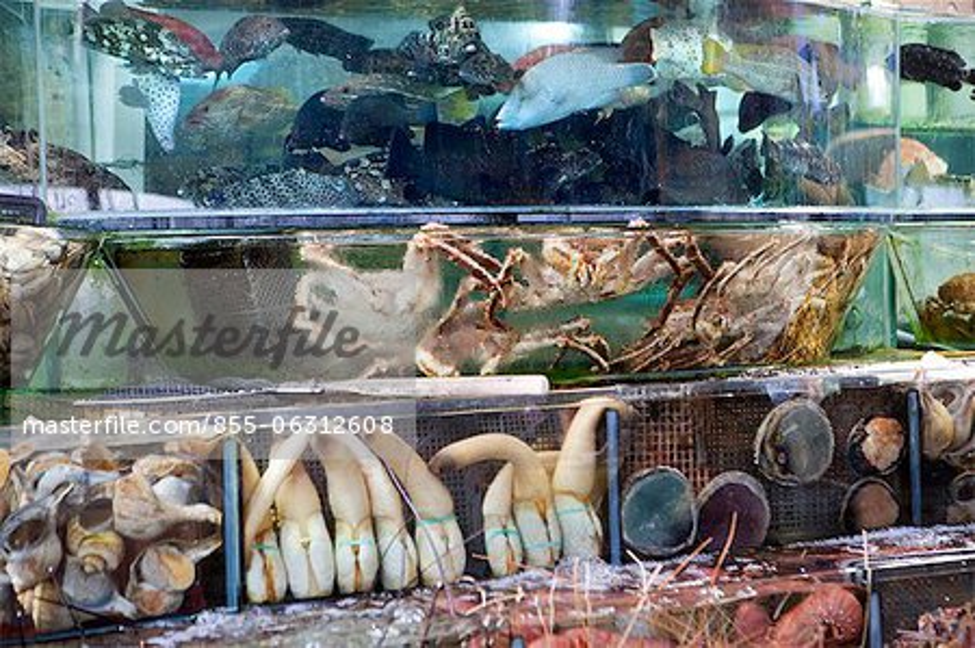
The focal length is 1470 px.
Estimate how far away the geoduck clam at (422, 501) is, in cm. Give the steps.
Endpoints: (389, 431), (451, 584)
Actual span ≈ 29.0 cm
Apparent span = √((451 - 389)² + (584 - 431)²) = 165 px
Distance = focal length · actual span / apparent span = 1470 · 29.0 / 165 = 258.4 cm
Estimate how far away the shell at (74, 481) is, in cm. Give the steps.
Endpoints: (40, 475), (113, 480)
Actual span ≈ 11.8 cm
Apparent span = √((113 - 40)² + (480 - 475)²) = 73 px
Distance = focal length · actual span / apparent span = 1470 · 11.8 / 73 = 237.6 cm
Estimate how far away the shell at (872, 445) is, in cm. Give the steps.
Endpoints: (876, 415), (876, 474)
Actual span ≈ 12.1 cm
Apparent span = 474 - 415 = 59 px
Distance = focal length · actual span / apparent span = 1470 · 12.1 / 59 = 301.5 cm
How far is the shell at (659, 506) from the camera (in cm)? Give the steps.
Endpoints: (660, 465), (660, 558)
Actual span ≈ 17.2 cm
Apparent span = 558 - 465 = 93 px
Distance = focal length · actual span / apparent span = 1470 · 17.2 / 93 = 271.9 cm
